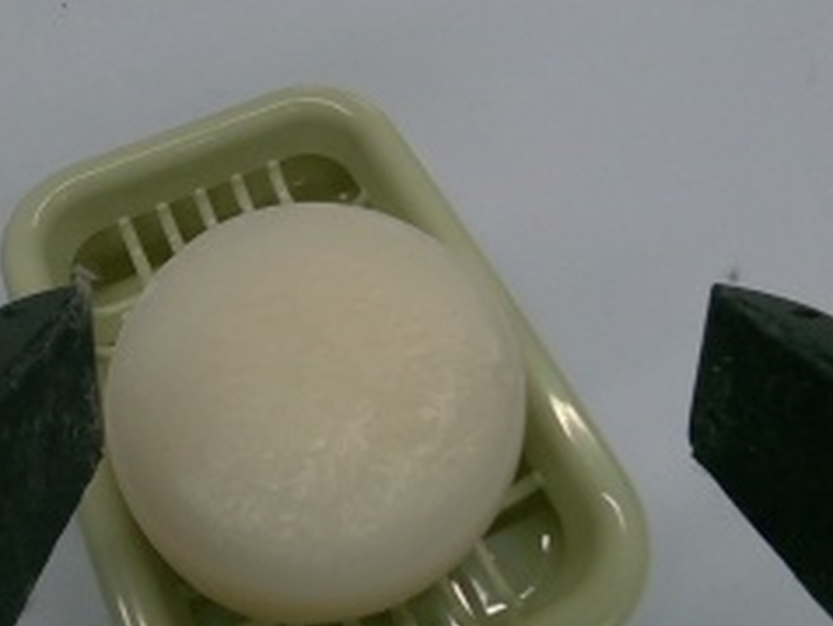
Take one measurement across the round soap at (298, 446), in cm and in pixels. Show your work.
Physical size ~ 6.7 cm
Opposite edges: (233, 610), (391, 217)
Size in pixels = sqrt((391 - 233)**2 + (610 - 217)**2) = 424 px
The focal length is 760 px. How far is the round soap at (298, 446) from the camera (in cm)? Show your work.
Depth = focal length * physical size / size in pixels = 760 * 6.7 / 424 = 12.0 cm
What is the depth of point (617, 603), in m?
0.118
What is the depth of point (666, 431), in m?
0.163
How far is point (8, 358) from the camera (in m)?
0.078
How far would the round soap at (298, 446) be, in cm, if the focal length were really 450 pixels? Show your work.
Depth = focal length * physical size / size in pixels = 450 * 6.7 / 424 = 7.1 cm
